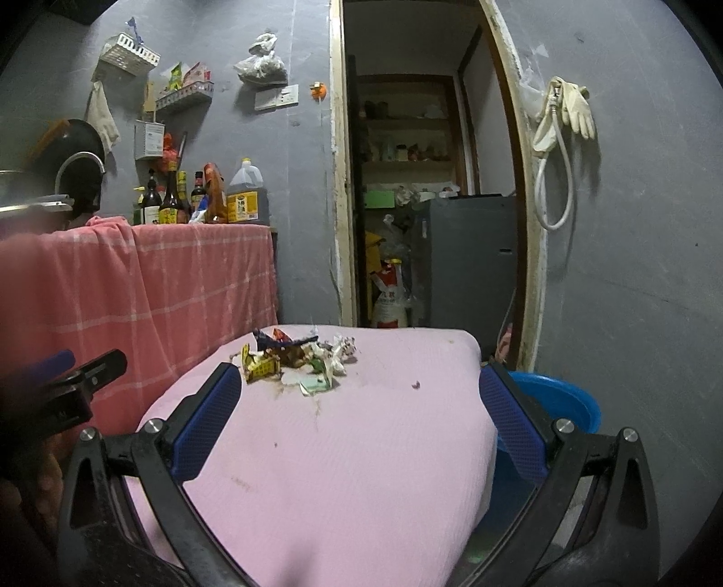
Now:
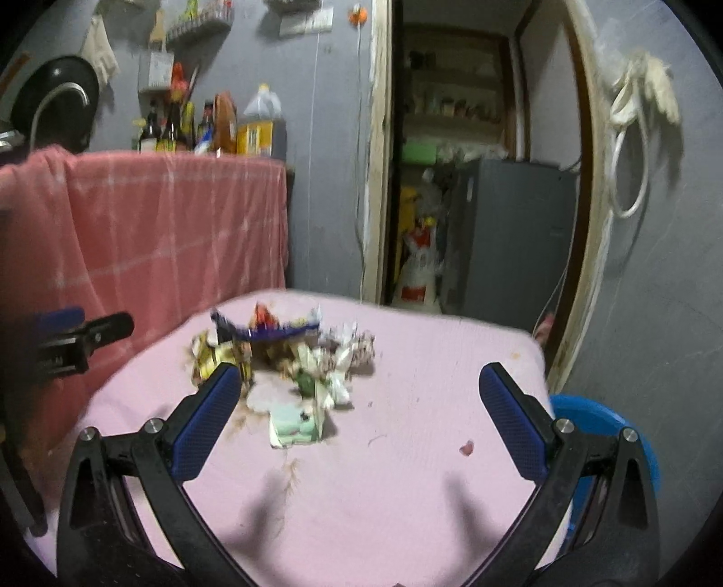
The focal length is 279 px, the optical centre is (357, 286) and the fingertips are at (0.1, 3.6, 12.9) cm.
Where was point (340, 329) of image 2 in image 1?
[331, 340]
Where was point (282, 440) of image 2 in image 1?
[309, 390]
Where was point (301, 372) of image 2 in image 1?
[314, 357]
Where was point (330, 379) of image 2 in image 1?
[331, 360]
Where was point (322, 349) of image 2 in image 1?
[323, 348]
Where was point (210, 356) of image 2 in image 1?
[251, 361]
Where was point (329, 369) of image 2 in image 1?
[329, 356]
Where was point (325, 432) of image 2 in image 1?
[333, 385]
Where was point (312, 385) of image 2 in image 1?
[322, 363]
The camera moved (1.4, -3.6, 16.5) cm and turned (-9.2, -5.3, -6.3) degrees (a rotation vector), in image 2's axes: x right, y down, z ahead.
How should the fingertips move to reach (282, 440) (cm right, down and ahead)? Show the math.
Match in image 1: (309, 390)
Lens distortion: too large to triangulate
Depth by eye ≈ 16.3 cm
Right of the camera ≈ -5.1 cm
Down from the camera ≈ 10.4 cm
From the fingertips = (right, down, depth) - fingertips = (-5.1, 10.4, 16.3) - (0.1, 3.6, 12.9) = (-5.2, 6.8, 3.4) cm
Between the fingers? no
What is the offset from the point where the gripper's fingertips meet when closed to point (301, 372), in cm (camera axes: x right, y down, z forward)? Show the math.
Match in image 1: (314, 357)
Lens distortion: small
Corrected for the turn = (314, 357) rotated by (9.2, 5.3, 6.3) degrees = (336, 307)
Disparity in y = 307 - 372 = -65 px
Pixels from centre = 307 - 286 = 21 px
Depth = (focal length · move down - pixels from centre · move ahead) / disparity = (279 · (-3.6) - 21 · 16.5) / (-65) = (-1004.4 - 346.5) / (-65) = -1350.9 / (-65) = 20.8 cm
Right of the camera ≈ -4.4 cm
Down from the camera ≈ 6.7 cm
From the fingertips = (right, down, depth) - fingertips = (-4.4, 6.7, 20.8) - (0.1, 3.6, 12.9) = (-4.5, 3.1, 7.9) cm
Between the fingers? no
